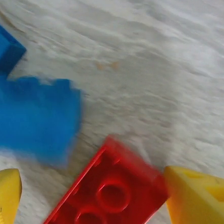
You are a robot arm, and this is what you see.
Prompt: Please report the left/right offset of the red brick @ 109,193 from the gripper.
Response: It comes to 0.8 cm to the right.

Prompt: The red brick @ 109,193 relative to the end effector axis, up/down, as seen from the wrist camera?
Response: Jog 0.3 cm down.

